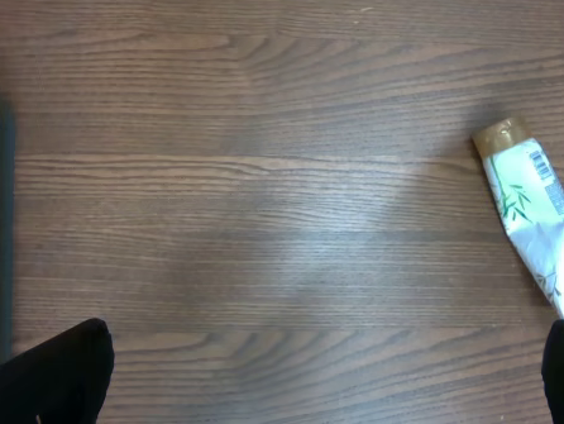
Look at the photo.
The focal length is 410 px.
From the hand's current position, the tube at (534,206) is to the right.
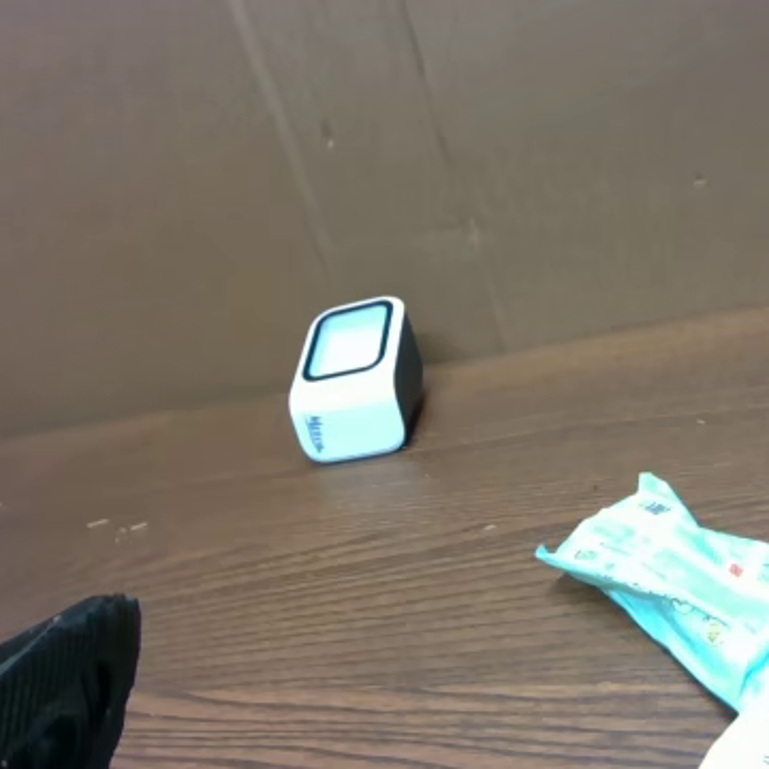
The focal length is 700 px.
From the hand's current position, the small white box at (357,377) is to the left.
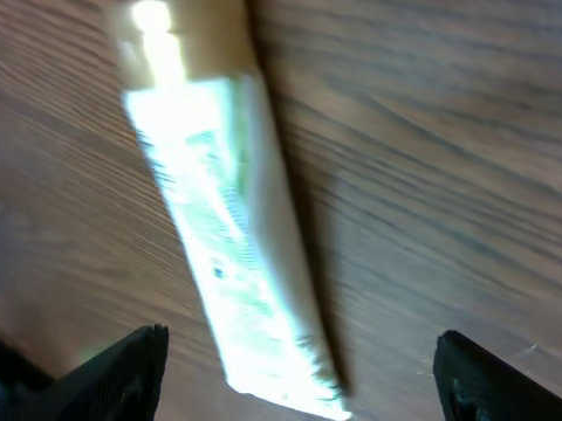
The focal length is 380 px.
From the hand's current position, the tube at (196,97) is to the left.
